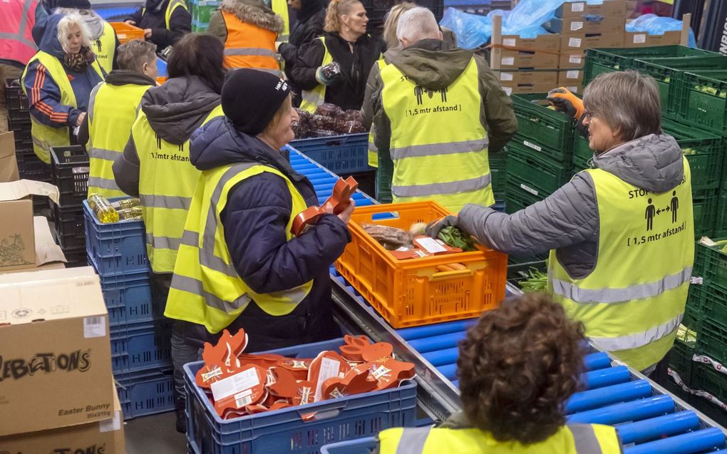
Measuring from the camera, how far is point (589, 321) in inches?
125

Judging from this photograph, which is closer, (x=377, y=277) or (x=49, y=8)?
(x=377, y=277)

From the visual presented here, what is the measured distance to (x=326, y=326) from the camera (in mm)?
3219

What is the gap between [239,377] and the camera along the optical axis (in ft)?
8.61

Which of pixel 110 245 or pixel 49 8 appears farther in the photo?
pixel 49 8

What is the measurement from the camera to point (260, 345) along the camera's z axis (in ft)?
10.2

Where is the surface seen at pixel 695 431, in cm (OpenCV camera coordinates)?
(103, 64, 268)

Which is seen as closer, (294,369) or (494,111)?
(294,369)

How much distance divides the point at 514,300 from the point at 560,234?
133cm

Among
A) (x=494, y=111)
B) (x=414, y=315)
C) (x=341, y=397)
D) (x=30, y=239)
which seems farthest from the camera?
(x=494, y=111)

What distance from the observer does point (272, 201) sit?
290cm

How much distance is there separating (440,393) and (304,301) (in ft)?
2.04

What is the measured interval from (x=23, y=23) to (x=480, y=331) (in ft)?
24.2

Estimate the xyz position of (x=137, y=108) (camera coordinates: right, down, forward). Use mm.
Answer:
(-1192, -623, 4535)

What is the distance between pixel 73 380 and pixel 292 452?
2.40 ft

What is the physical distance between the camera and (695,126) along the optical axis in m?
5.55

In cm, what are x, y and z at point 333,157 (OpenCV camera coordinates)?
(-21, -49, 609)

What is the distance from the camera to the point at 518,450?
1729 mm

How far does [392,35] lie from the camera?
5625mm

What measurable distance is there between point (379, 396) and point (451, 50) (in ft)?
7.77

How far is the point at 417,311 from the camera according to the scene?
124 inches

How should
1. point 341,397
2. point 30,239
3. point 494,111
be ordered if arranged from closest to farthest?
1. point 341,397
2. point 30,239
3. point 494,111

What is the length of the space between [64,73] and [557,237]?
14.5ft
